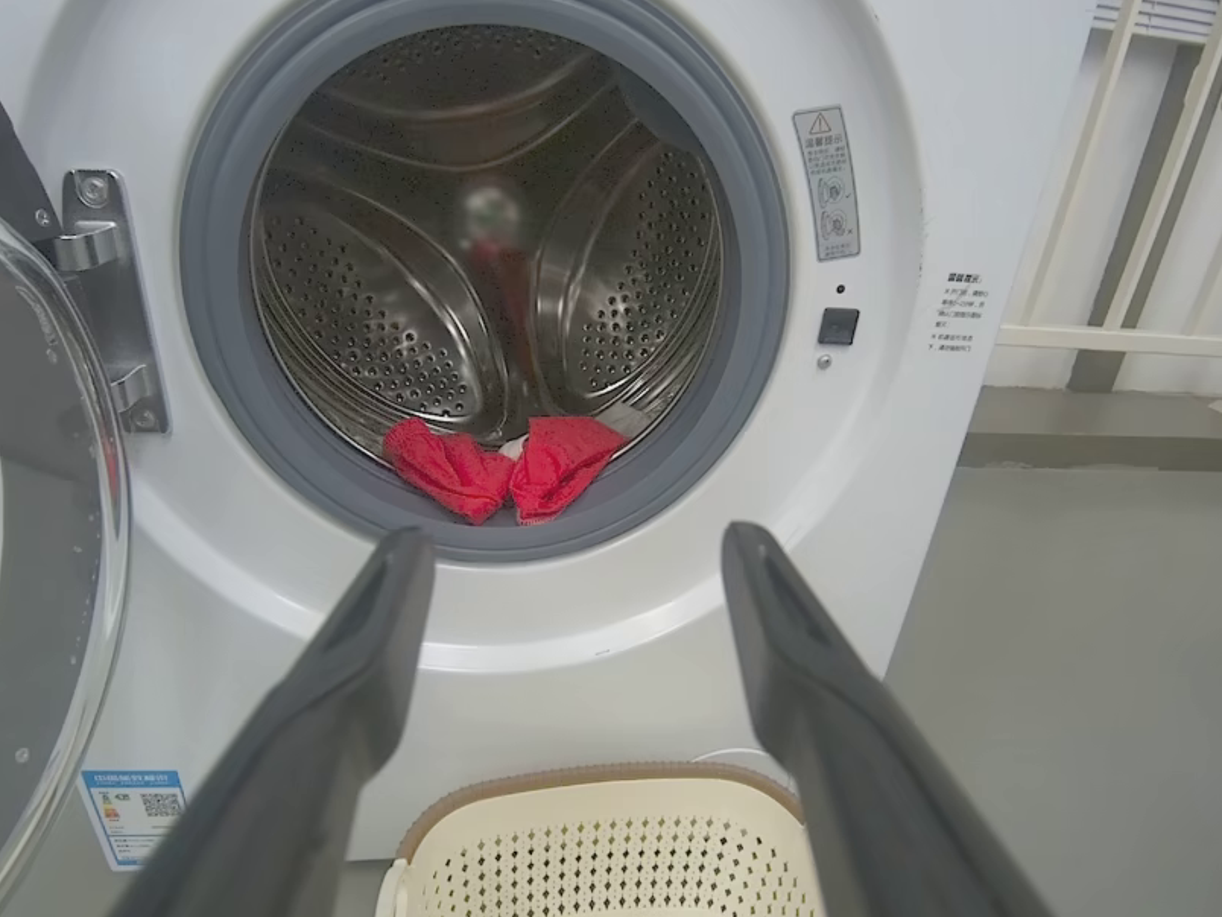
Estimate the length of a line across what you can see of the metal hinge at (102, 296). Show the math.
Physical span ≈ 13.7 cm
Edges: (78, 171), (128, 430)
Span in the image = √((128 - 78)² + (430 - 171)²) = 264 px
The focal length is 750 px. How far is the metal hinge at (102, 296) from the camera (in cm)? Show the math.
Distance = focal length · physical span / span in the image = 750 · 13.7 / 264 = 38.9 cm
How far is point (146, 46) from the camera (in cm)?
34.1
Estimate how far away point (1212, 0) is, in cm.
124.2
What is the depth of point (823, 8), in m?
0.361
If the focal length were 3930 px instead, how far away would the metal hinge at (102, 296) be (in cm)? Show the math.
Distance = focal length · physical span / span in the image = 3930 · 13.7 / 264 = 203.9 cm
